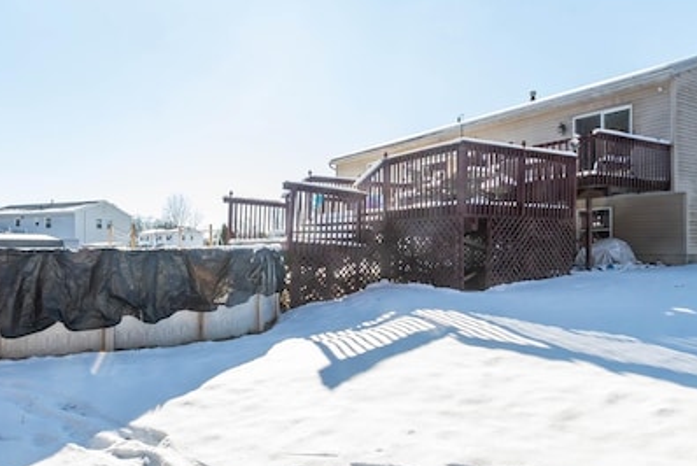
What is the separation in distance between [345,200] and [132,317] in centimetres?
478

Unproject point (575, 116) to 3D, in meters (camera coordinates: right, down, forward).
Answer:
(5.99, -3.10, 13.71)

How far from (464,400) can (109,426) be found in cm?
246

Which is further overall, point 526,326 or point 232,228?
point 232,228

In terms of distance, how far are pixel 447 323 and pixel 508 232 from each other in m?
3.39

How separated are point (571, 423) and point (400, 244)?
19.1 ft

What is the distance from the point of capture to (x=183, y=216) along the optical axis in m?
55.1

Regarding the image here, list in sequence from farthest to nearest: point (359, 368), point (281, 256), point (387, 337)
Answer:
point (281, 256)
point (387, 337)
point (359, 368)

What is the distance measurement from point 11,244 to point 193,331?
9.64m

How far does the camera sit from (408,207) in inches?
339

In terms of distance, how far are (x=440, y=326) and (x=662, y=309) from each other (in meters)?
2.81

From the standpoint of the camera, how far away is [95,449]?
279cm

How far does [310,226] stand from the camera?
8.31m

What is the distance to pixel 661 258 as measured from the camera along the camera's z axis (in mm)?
12606

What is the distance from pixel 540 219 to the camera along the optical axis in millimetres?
8842

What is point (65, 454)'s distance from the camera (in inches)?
106

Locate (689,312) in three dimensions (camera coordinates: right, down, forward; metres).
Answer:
(3.88, 0.93, 5.97)

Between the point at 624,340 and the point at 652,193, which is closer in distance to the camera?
the point at 624,340

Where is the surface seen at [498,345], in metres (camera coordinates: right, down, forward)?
(1.38, 1.06, 4.65)

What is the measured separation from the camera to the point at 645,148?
38.5 feet

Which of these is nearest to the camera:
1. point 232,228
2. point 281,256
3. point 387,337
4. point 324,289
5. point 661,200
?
point 387,337

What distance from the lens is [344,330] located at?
18.9 ft

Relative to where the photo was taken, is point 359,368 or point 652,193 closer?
point 359,368
